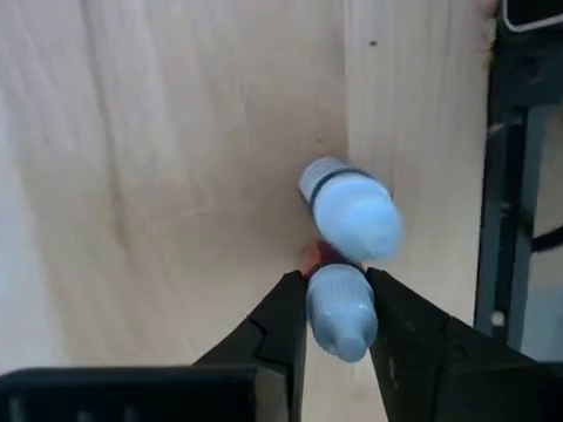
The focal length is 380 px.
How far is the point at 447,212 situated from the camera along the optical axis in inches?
4.74

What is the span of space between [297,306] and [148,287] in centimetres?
5.9

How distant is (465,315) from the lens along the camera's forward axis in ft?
0.431

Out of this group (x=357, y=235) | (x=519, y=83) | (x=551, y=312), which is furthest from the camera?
(x=551, y=312)

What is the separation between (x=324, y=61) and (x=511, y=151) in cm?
6.6

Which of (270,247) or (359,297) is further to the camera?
(270,247)

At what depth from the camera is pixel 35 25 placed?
3.88 inches

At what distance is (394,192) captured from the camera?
4.62 inches

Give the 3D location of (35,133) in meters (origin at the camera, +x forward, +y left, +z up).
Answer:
(0.105, 0.067, 0.021)

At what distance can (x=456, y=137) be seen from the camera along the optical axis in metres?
0.114

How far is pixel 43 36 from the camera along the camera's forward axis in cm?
9.9

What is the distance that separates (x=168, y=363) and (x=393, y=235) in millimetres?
92

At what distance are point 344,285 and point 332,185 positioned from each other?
2.2 cm

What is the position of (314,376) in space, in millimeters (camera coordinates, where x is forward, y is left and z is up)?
(132, -12, -58)

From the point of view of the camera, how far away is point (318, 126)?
0.110m

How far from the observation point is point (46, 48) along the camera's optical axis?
100 millimetres

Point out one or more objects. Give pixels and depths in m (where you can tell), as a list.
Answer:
- red tint [339,307]: 0.079 m
- dark band [327,178]
